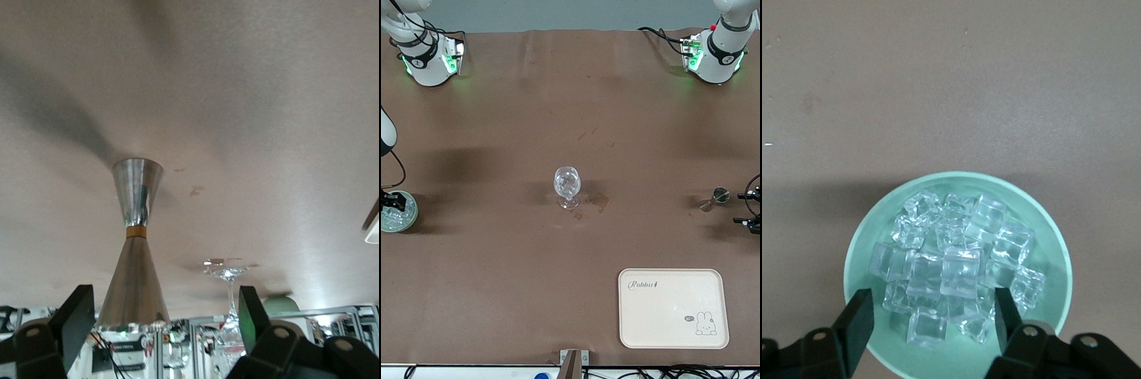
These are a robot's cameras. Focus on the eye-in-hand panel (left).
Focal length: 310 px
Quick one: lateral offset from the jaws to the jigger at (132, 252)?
left: 2.4 centimeters

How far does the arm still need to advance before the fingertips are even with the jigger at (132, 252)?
3.9 centimeters

